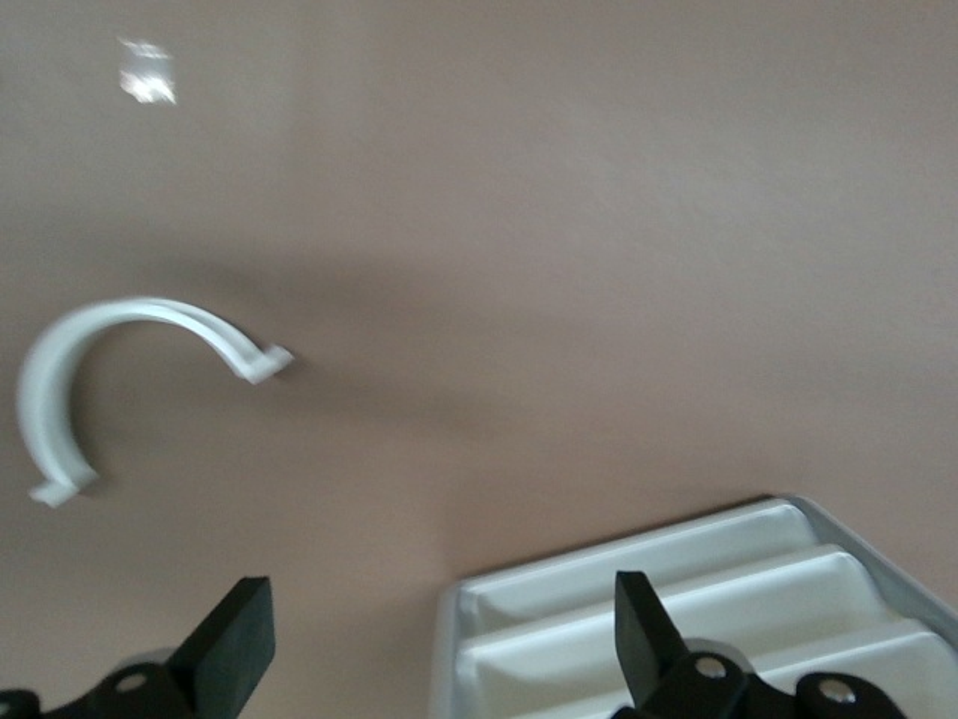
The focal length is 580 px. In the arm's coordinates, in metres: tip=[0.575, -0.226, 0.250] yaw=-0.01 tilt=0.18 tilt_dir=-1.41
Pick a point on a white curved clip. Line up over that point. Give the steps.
White curved clip: at (54, 355)
Going straight down, the gripper lands at: (457, 359)
Offset right in the image ≈ -0.267 m
Offset up in the image ≈ 0.015 m
Image right, in the arm's axes = (cos(yaw), sin(yaw)) = (cos(-0.01), sin(-0.01)) = (1.000, -0.010)
Image up, in the arm's axes = (-sin(yaw), cos(yaw)) = (0.010, 1.000)
Move = offset right × image right + offset up × image up = -0.267 × (1.000, -0.010) + 0.015 × (0.010, 1.000) = (-0.267, 0.018) m
Target = tip + move = (0.575, -0.226) + (-0.267, 0.018) = (0.308, -0.208) m
Length of the move = √((-0.267)² + 0.018²) = 0.268 m
Lined up already (within 0.02 m)? 0.268 ≥ 0.02, so no
